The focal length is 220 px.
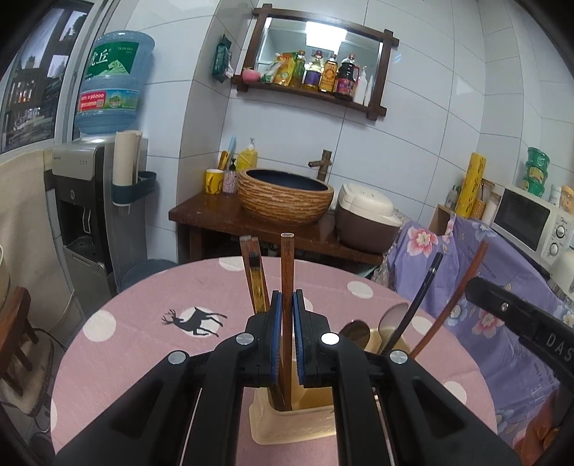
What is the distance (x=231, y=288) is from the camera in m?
0.433

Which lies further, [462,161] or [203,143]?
[462,161]

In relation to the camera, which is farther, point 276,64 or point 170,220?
point 276,64

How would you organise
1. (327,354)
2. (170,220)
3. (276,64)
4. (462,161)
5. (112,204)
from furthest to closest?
(462,161), (276,64), (170,220), (112,204), (327,354)

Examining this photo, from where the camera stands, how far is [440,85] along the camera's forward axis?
77.5 cm

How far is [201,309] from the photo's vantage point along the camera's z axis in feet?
1.180

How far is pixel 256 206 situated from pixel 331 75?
70.6 centimetres

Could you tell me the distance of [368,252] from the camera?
0.726 meters

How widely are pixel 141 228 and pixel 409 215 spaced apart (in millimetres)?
1377

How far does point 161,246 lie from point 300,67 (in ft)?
3.394

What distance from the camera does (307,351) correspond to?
0.072 m

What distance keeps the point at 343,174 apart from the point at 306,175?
0.639 feet

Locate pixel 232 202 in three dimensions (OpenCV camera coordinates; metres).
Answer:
(-0.232, -0.160, 0.898)

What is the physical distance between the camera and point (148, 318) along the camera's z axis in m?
0.302

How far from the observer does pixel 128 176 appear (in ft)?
1.697

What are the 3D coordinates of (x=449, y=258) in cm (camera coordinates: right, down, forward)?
(67.0, 7.7, 72.7)

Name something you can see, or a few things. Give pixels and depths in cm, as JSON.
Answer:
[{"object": "thin black handle", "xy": [414, 305], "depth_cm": 18.4}, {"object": "cream plastic holder", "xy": [294, 419], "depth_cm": 11.6}, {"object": "reddish-brown handle", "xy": [456, 297], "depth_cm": 13.0}]

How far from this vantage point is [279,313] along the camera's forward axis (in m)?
0.101
